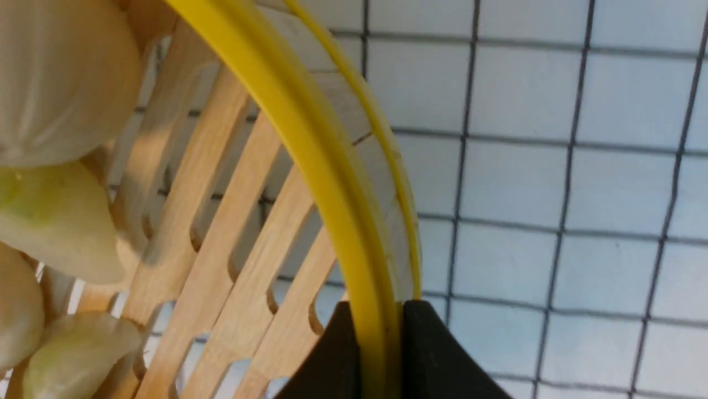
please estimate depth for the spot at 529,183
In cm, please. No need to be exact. Roughly 23 cm.
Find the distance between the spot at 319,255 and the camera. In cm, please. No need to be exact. Roughly 13 cm.
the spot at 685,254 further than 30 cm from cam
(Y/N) N
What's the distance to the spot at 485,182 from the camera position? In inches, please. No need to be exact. It's roughly 9 in from the lens.
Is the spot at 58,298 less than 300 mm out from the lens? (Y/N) Y
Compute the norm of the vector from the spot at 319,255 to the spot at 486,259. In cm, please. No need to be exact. My estimate is 13 cm.
